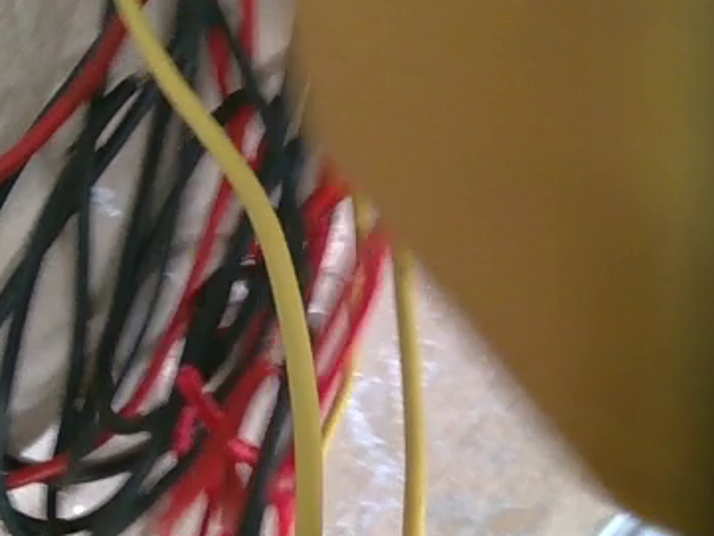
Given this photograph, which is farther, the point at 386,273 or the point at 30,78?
the point at 386,273

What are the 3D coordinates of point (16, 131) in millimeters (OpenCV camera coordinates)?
(-64, -26, 141)

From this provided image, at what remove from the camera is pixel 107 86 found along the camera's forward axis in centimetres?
14.9

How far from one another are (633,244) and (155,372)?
142 millimetres

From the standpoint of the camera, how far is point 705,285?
0.030 meters

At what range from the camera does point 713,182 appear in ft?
0.096

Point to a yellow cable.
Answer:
(267, 222)

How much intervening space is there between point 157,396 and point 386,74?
133 mm

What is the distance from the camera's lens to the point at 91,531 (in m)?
0.158

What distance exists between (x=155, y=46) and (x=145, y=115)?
0.081 feet

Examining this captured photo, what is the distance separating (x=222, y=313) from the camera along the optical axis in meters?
0.163

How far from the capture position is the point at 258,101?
0.150 m

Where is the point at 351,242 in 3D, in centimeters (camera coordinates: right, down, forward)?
(-0.2, -0.6, 18.5)

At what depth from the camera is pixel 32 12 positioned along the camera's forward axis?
0.139 meters

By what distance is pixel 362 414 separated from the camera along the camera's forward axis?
0.654ft

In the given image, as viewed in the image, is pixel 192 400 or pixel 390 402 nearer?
pixel 192 400

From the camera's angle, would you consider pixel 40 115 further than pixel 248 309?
No

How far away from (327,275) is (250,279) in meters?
0.025
